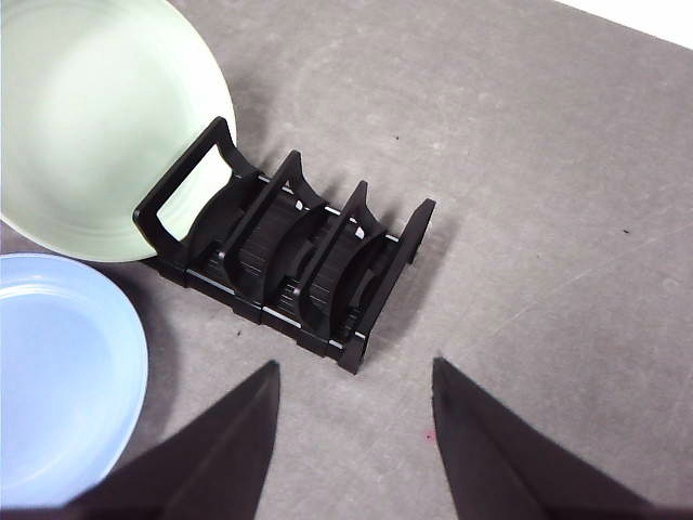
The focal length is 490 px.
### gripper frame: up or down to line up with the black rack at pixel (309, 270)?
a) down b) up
a)

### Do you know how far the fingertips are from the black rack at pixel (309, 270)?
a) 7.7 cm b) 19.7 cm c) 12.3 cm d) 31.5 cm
b)

